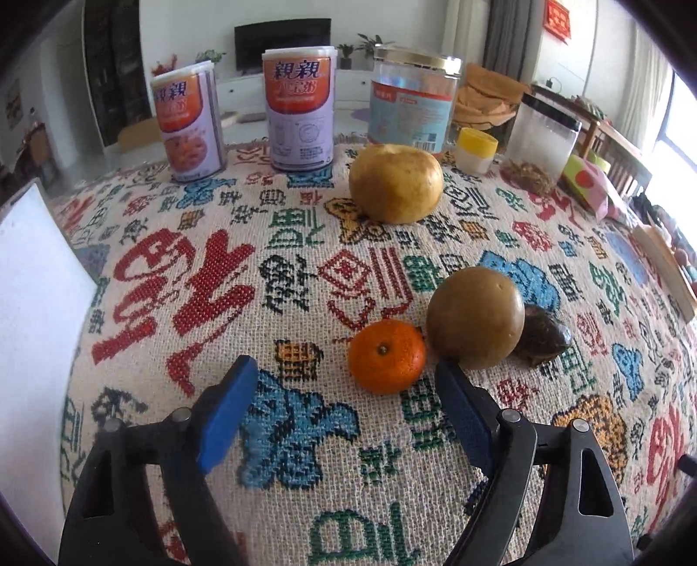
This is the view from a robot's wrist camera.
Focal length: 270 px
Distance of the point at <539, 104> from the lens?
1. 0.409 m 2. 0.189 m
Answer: 2
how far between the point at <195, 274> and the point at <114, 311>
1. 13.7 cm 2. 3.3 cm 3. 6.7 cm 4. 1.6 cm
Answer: 3
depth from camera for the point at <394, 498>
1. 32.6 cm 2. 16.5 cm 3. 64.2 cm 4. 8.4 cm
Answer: 4
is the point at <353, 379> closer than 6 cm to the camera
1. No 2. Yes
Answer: 1
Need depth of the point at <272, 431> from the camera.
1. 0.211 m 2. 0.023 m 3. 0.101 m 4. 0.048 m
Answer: 3
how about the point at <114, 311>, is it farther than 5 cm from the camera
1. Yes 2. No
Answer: 1
